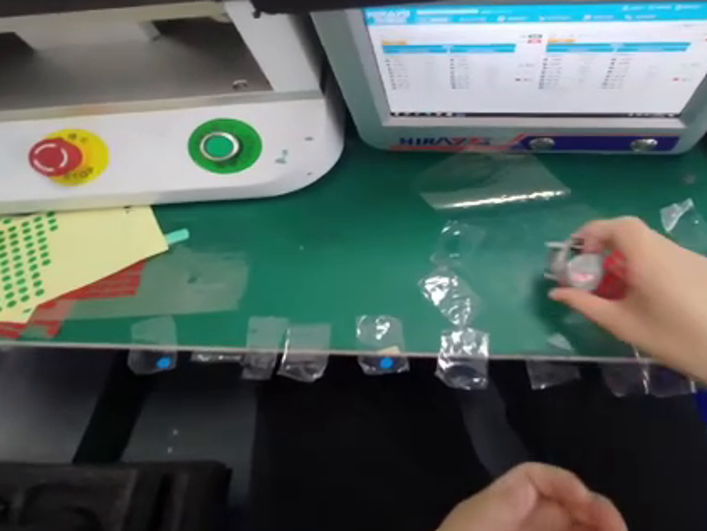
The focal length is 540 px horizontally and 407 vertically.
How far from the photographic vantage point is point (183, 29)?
434 millimetres

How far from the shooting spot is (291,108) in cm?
40.4

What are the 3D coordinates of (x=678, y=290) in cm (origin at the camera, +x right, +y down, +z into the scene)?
(16.3, 1.6, 26.9)

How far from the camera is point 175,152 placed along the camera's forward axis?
1.443 ft

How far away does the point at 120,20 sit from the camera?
0.43m

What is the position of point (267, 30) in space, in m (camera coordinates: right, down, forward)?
(-0.059, -0.200, 0.317)

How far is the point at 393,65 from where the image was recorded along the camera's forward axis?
32.4 centimetres

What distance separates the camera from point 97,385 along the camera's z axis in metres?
0.96

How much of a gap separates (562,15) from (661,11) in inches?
2.15

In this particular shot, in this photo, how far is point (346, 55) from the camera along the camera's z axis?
320 mm

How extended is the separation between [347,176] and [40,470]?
332mm

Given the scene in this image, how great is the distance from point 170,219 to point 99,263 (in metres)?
0.07

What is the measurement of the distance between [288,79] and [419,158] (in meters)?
0.15

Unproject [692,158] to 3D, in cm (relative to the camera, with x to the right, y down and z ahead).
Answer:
(28.7, -11.5, 41.2)

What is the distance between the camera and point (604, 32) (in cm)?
26.4

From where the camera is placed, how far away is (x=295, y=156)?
42.7 cm
